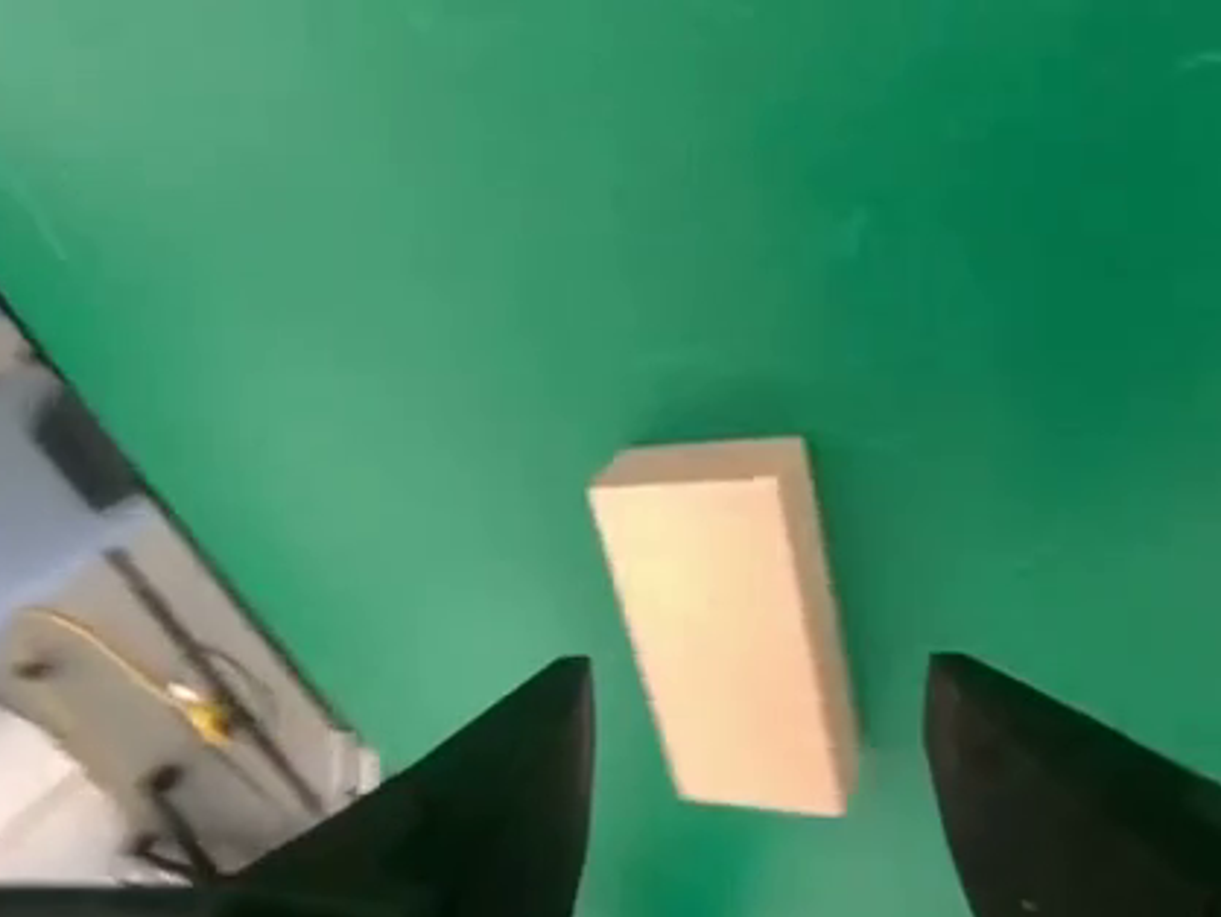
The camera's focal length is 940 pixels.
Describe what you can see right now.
A light tan rectangular block lies on a green surface between two dark gripper fingers, with some blurry equipment and wires at the lower left.
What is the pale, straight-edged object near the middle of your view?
A rectangular block
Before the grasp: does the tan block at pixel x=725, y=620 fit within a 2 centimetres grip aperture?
no
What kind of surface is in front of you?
A smooth green surface
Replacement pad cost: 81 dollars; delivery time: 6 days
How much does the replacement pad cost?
81 dollars
